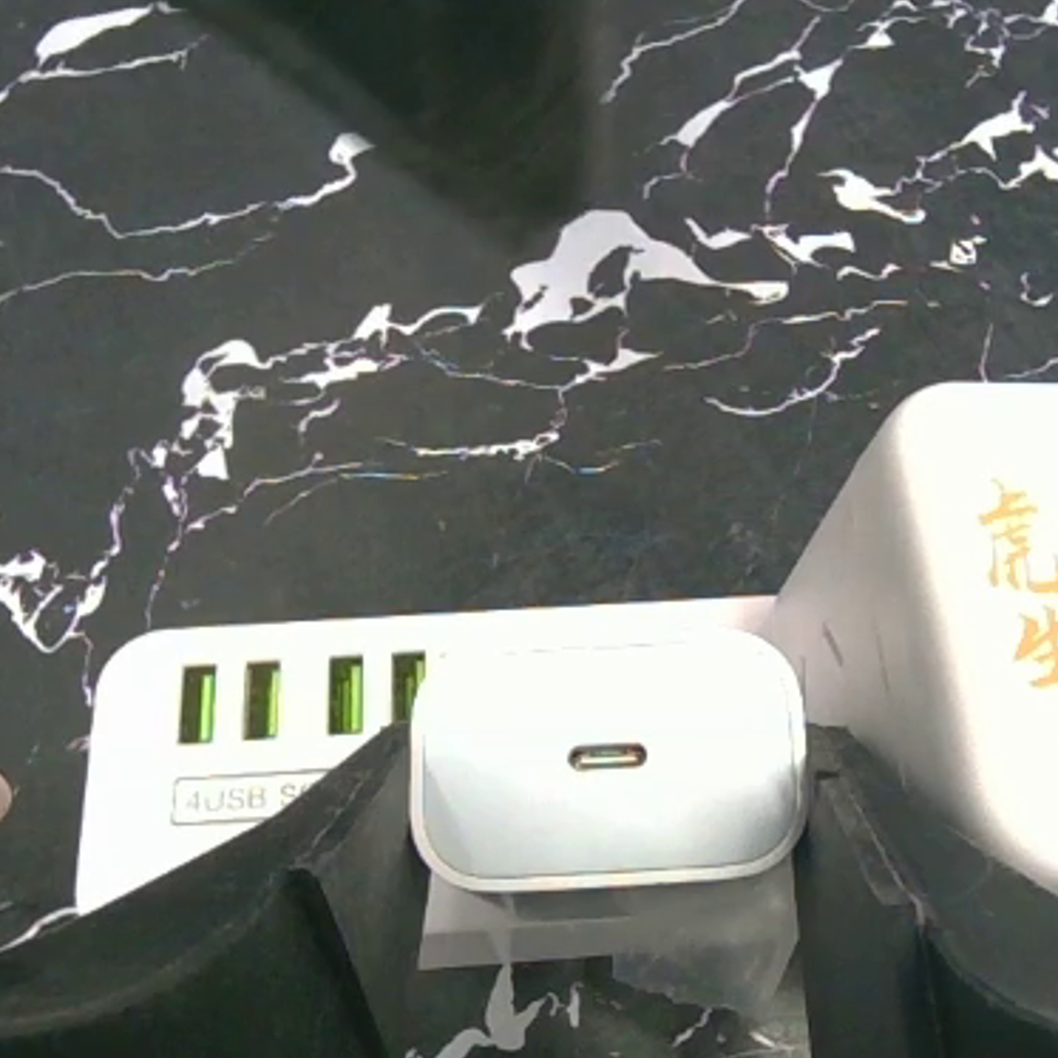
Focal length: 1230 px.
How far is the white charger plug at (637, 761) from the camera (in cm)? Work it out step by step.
Real size ~ 4.2 cm
Edges: (413, 778), (803, 749)
Size in pixels = sqrt((803 - 413)**2 + (778 - 749)**2) = 391 px
Distance from the camera = focal length * real size / size in pixels = 1230 * 4.2 / 391 = 13.2 cm
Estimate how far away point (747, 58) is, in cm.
28.2
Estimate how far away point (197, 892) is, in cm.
9.2
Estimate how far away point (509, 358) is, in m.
0.245
